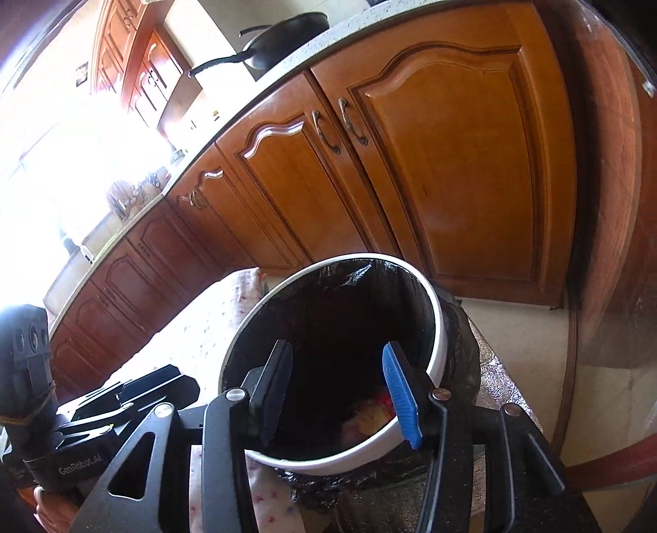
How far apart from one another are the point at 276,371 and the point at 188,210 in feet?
4.554

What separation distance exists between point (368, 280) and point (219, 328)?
0.211 m

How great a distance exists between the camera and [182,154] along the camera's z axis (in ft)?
4.119

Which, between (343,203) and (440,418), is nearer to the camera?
(440,418)

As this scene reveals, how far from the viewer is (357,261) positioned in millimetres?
236

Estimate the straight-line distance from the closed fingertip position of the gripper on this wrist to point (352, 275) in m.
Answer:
0.128

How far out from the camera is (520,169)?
0.311 metres

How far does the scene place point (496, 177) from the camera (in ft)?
1.158

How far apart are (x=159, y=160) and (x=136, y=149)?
0.270 metres

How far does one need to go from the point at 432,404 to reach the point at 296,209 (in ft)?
2.365

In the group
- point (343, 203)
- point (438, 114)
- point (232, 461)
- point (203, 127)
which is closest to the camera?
point (232, 461)

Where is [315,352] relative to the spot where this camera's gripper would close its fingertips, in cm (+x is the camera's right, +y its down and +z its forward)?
(-2.1, 4.3, 14.6)

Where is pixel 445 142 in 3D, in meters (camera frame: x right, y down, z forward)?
(0.196, -0.243, 0.360)

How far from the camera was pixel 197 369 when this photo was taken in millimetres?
276

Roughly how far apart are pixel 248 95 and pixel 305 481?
677 mm

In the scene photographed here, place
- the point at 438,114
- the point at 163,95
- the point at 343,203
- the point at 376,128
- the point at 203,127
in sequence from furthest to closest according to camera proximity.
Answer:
the point at 203,127 → the point at 163,95 → the point at 343,203 → the point at 376,128 → the point at 438,114

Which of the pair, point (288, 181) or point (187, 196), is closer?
point (288, 181)

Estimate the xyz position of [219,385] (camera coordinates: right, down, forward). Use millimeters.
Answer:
(-98, 90, 189)

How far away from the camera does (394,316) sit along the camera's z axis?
237 mm

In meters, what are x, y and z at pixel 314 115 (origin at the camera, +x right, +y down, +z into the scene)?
(-0.038, -0.338, 0.433)

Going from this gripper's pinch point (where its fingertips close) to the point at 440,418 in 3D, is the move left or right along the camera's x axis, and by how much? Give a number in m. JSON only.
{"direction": "right", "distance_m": 0.033}

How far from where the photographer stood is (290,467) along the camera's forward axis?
112 mm

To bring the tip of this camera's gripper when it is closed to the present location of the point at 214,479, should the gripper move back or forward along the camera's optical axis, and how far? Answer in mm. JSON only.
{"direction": "back", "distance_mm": 87}

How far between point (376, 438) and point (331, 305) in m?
0.172

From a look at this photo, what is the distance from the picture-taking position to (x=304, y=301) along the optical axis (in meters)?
0.270

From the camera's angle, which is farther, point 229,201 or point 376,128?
point 229,201

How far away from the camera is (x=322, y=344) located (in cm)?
27.7
